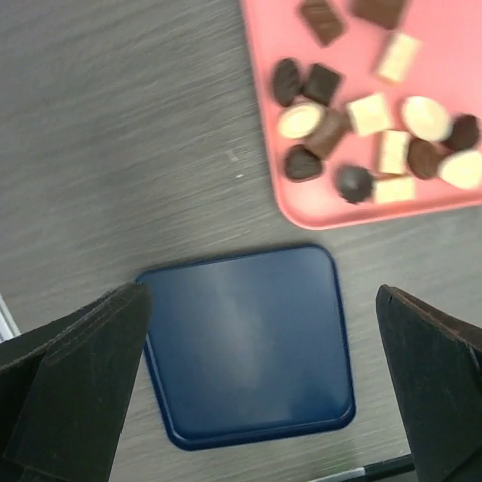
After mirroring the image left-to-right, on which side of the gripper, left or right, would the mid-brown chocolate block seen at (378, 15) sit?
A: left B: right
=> A: left
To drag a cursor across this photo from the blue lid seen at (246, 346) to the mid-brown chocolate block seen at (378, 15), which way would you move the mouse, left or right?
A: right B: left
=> A: right
